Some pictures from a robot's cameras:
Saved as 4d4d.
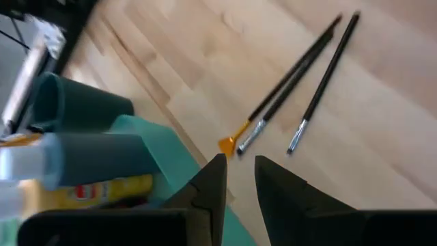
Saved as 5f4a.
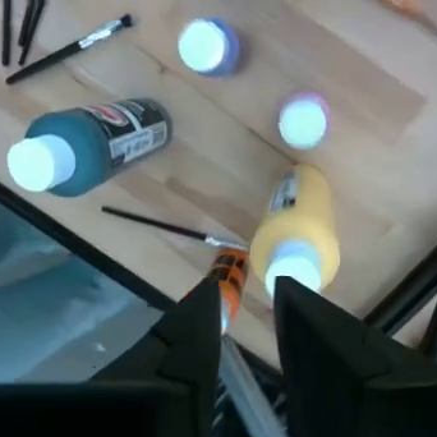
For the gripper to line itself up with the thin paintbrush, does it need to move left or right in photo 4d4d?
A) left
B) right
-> B) right
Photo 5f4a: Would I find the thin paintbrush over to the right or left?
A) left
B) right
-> A) left
